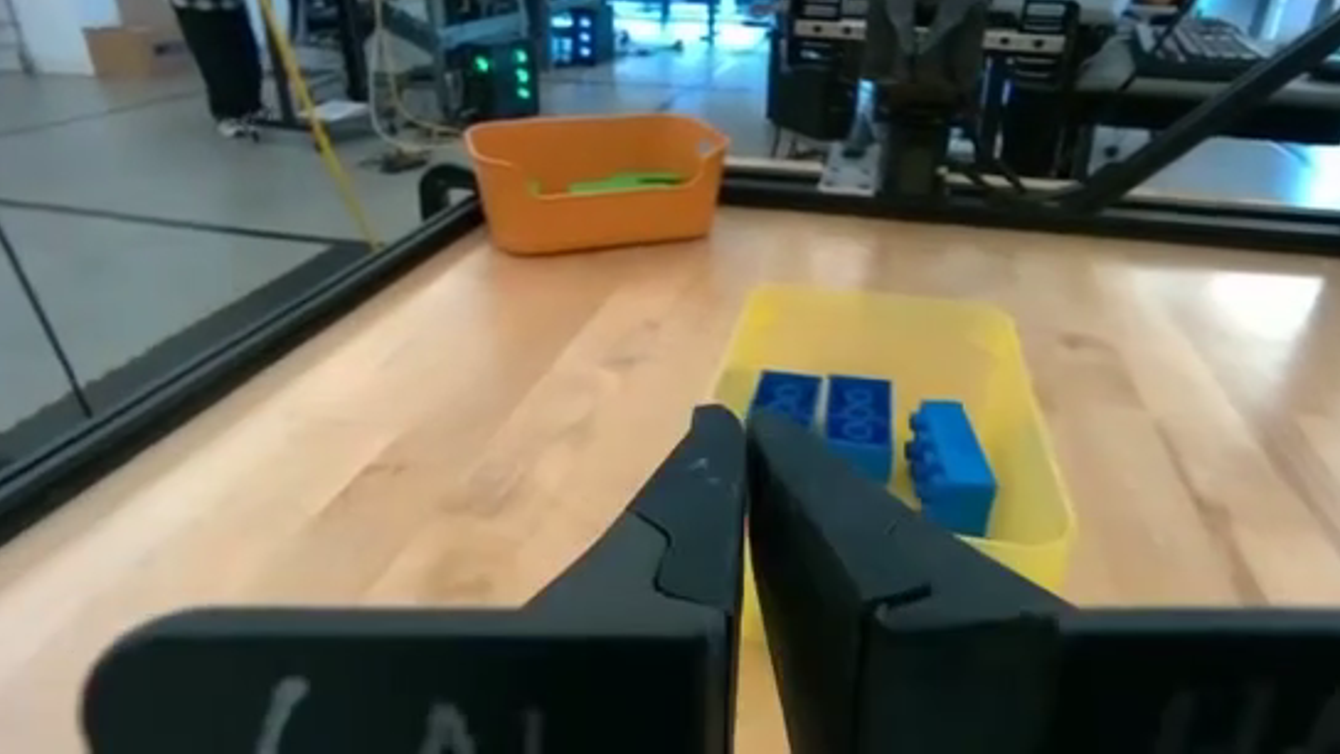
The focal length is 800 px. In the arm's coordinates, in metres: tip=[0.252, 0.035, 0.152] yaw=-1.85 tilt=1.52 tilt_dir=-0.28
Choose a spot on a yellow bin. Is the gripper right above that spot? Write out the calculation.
Yellow bin: at (924, 343)
Where the gripper would land: below the image
Offset right in the image ≈ 0.118 m
Offset up in the image ≈ 0.273 m
Image right, in the arm's axes = (cos(yaw), sin(yaw)) = (cos(-1.85), sin(-1.85)) = (-0.276, -0.961)
Image up, in the arm's axes = (-sin(yaw), cos(yaw)) = (0.961, -0.276)
Move = offset right × image right + offset up × image up = 0.118 × (-0.276, -0.961) + 0.273 × (0.961, -0.276) = (0.230, -0.189) m
New position = tip + move = (0.252, 0.035) + (0.230, -0.189) = (0.482, -0.154) m
Length of the move = √(0.230² + (-0.189)²) = 0.298 m
Lined up (within 0.02 m)? 0.298 ≥ 0.02, so no
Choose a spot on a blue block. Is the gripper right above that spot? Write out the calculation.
Blue block: at (952, 474)
Where the gripper would land: below the image
Offset right in the image ≈ 0.102 m
Offset up in the image ≈ 0.176 m
Image right, in the arm's axes = (cos(yaw), sin(yaw)) = (cos(-1.85), sin(-1.85)) = (-0.276, -0.961)
Image up, in the arm's axes = (-sin(yaw), cos(yaw)) = (0.961, -0.276)
Move = offset right × image right + offset up × image up = 0.102 × (-0.276, -0.961) + 0.176 × (0.961, -0.276) = (0.141, -0.147) m
New position = tip + move = (0.252, 0.035) + (0.141, -0.147) = (0.393, -0.112) m
Length of the move = √(0.141² + (-0.147)²) = 0.204 m
Lined up (within 0.02 m)? 0.204 ≥ 0.02, so no
